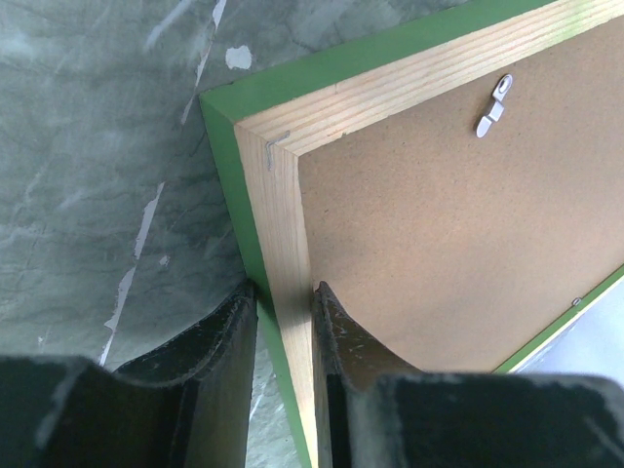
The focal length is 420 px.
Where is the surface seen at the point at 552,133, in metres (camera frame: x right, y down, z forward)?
(0.109, -0.046, 0.193)

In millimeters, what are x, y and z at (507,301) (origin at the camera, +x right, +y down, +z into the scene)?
(132, 46, 286)

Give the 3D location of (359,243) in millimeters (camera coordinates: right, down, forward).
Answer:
(17, 3, 153)

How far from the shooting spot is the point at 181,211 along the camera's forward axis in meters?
0.118

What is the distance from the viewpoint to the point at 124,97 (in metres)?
0.093

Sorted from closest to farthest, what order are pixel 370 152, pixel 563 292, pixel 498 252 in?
pixel 370 152 < pixel 498 252 < pixel 563 292

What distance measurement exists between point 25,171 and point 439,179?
0.132 meters

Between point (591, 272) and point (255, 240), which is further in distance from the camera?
point (591, 272)

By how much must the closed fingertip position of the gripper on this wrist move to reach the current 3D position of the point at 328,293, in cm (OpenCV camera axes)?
(1.4, -0.1, -2.6)

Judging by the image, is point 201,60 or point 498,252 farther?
point 498,252

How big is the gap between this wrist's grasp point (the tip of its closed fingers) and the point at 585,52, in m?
0.153

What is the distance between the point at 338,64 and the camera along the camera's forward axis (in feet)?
0.352

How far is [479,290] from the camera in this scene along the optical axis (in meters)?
0.244

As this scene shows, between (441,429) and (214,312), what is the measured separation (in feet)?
0.272

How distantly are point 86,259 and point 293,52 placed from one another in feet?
0.254

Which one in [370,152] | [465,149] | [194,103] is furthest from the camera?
[465,149]

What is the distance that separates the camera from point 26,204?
0.306 ft

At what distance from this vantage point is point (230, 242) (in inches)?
5.30

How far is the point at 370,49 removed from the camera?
11.3 cm

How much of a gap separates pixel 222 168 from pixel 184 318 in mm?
58

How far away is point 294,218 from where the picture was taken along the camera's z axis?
4.62 inches

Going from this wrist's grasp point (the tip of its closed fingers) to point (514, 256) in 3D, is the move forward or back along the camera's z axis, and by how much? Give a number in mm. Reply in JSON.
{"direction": "forward", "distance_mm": 98}

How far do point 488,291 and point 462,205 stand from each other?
97 millimetres

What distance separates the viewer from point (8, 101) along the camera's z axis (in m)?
0.081

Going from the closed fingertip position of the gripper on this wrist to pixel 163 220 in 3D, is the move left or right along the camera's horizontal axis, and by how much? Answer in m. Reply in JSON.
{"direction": "left", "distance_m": 0.032}

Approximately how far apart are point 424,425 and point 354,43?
0.108 meters
